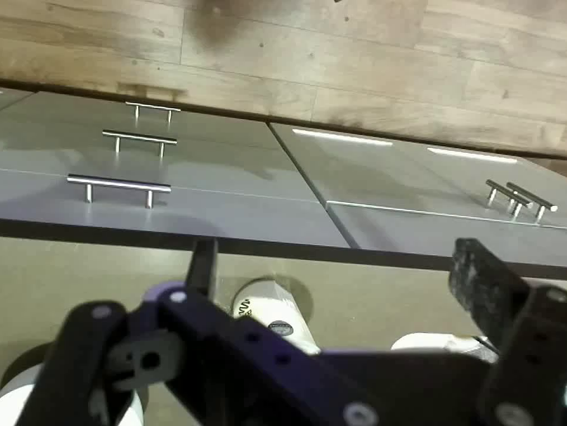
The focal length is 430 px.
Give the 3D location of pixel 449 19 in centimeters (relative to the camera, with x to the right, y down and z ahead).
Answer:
(49.3, -57.8, 132.9)

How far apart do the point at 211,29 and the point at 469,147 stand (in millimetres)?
941

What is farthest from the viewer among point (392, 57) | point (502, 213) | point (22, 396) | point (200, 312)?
point (392, 57)

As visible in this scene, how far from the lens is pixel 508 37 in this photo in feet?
4.547

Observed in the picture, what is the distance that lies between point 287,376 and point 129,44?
128.4 cm

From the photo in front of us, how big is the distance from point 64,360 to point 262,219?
0.487 metres

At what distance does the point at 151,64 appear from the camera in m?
1.216

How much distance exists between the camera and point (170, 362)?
4.50 inches

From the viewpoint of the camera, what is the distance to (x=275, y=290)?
0.474m

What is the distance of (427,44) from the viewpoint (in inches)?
53.05

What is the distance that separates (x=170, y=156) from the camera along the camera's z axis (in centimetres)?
76.3

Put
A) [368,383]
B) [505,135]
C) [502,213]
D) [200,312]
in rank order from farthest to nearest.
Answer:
[505,135] → [502,213] → [200,312] → [368,383]

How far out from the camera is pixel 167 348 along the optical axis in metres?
0.112

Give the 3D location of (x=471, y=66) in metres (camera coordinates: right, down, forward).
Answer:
(0.588, -0.460, 1.404)

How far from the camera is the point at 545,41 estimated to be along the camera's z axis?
140.9 cm

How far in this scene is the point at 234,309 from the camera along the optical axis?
0.476m

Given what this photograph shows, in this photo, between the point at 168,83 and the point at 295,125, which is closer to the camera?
the point at 168,83

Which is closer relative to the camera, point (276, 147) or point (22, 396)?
point (22, 396)

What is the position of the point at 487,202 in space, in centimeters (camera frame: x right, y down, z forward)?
(38.9, -2.1, 85.7)

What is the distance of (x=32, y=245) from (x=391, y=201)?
555mm

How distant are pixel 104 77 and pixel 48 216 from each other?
87.8cm

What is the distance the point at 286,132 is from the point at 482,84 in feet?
2.356

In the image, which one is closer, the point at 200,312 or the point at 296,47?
the point at 200,312
